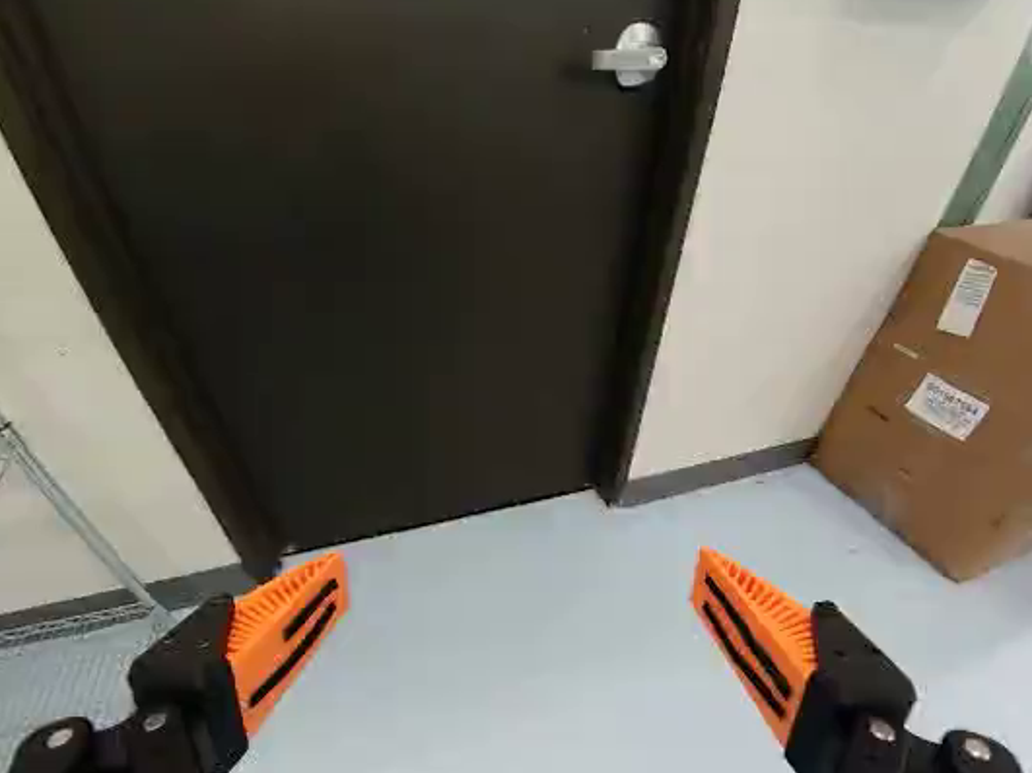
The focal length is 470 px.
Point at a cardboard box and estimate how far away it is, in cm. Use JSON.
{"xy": [893, 369], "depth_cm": 120.3}
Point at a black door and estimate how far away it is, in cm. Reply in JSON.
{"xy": [356, 263], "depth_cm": 82.6}
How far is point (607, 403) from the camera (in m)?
1.213
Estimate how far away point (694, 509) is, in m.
1.342
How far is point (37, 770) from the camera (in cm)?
9.3
